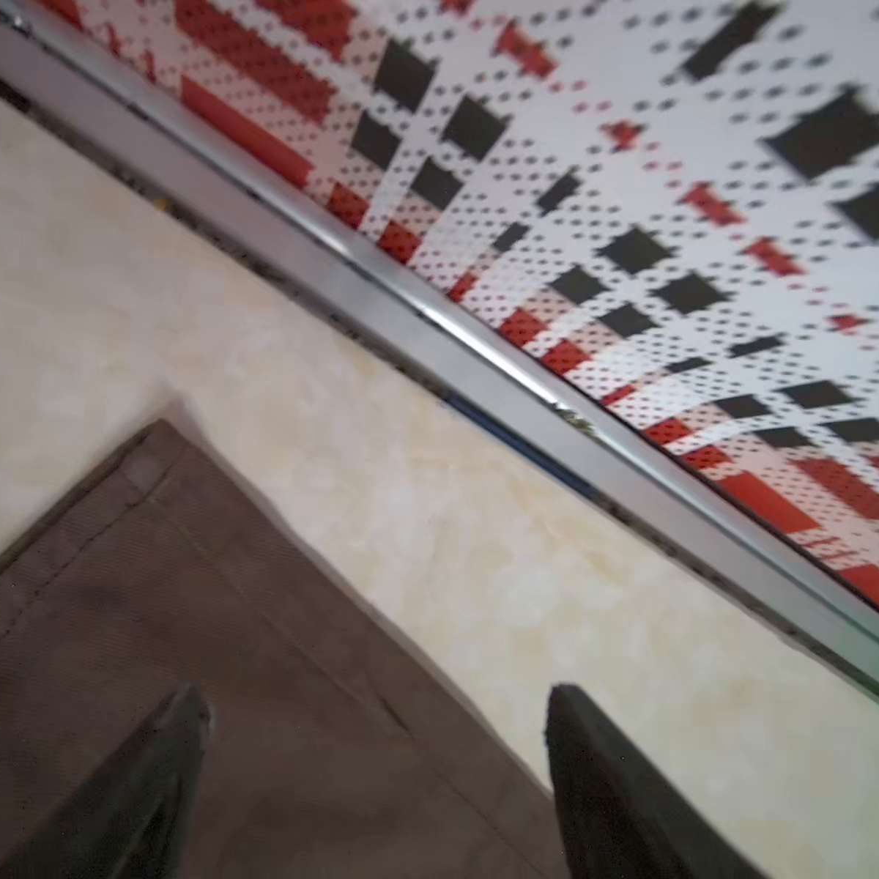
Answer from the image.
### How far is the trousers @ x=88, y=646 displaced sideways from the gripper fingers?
About 102 mm to the left.

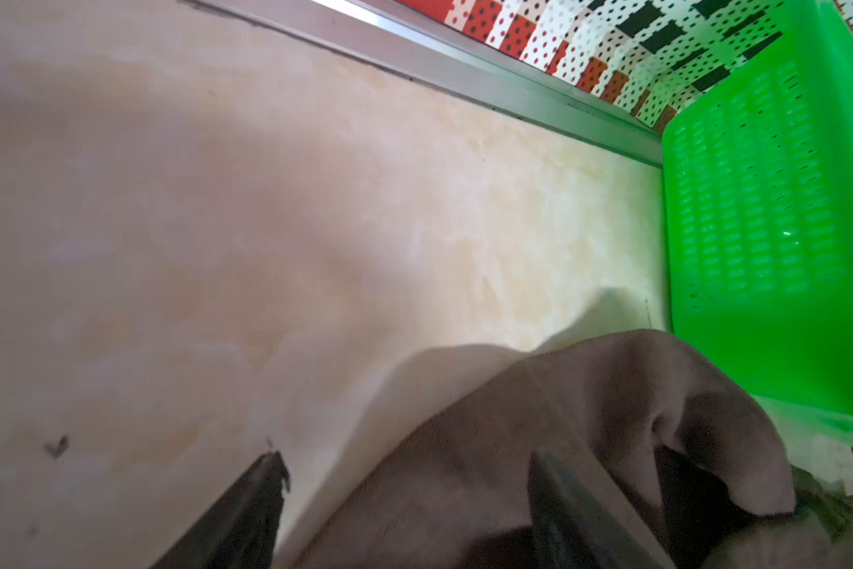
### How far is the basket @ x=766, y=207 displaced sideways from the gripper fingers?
About 203 mm to the right.

